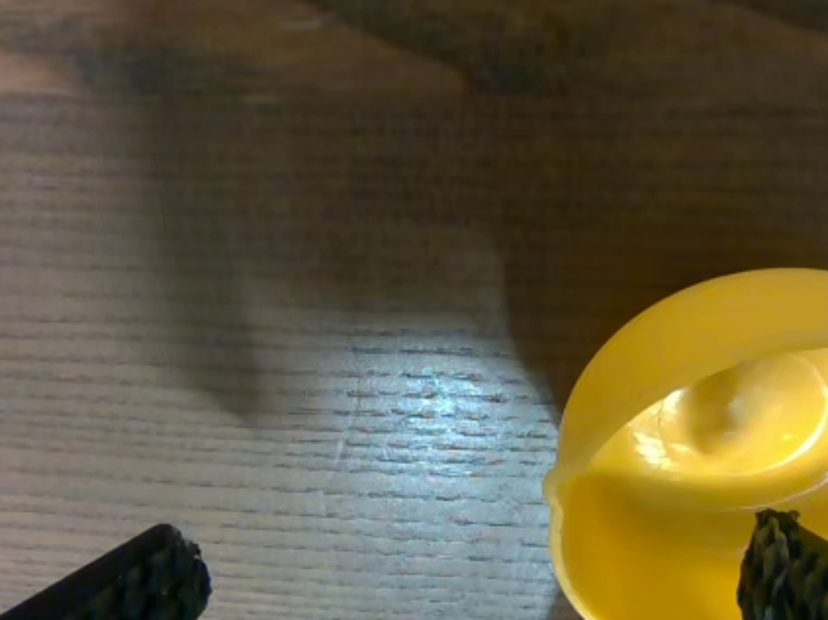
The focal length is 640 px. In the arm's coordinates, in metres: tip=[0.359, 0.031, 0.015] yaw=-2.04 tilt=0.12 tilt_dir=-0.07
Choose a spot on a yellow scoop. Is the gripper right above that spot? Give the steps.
Yellow scoop: at (789, 392)
Going straight down, the gripper lands at: (476, 470)
Error right in the image ≈ 0.051 m
Error up in the image ≈ 0.020 m
Image right, in the arm's axes = (cos(yaw), sin(yaw)) = (cos(-2.04), sin(-2.04)) = (-0.452, -0.892)
Image up, in the arm's axes = (-sin(yaw), cos(yaw)) = (0.892, -0.452)
Move = error right * image right + error up * image up = 0.051 * (-0.452, -0.892) + 0.020 * (0.892, -0.452) = (-0.005, -0.055) m
Goal = tip + move = (0.359, 0.031) + (-0.005, -0.055) = (0.354, -0.024) m
Length of the move = sqrt((-0.005)^2 + (-0.055)^2) = 0.055 m
Lined up (within 0.02 m)? 0.055 >= 0.02, so no
